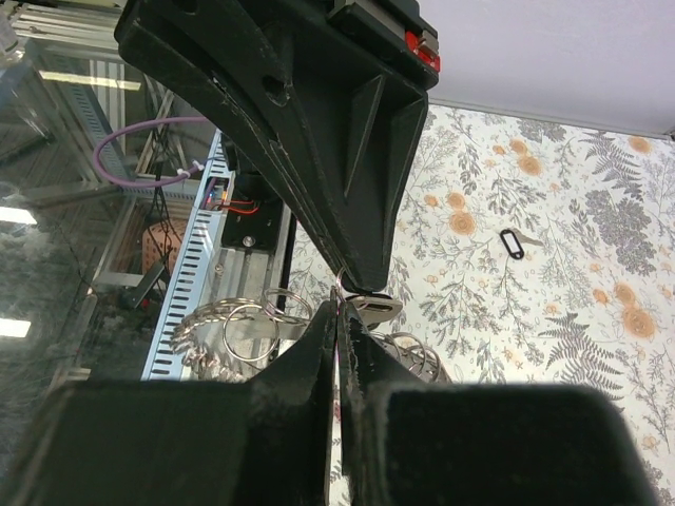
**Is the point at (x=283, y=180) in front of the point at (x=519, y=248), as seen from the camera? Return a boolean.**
true

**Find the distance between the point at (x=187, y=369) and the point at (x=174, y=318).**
6.4 centimeters

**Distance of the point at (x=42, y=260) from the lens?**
48.5 centimeters

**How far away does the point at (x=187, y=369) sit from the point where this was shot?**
44.2 centimeters

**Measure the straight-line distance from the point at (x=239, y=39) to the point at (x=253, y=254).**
42.1 centimeters

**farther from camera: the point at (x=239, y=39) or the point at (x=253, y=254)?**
the point at (x=253, y=254)

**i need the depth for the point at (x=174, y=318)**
47.2 centimeters

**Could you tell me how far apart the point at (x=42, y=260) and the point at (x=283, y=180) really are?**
47.6 centimeters

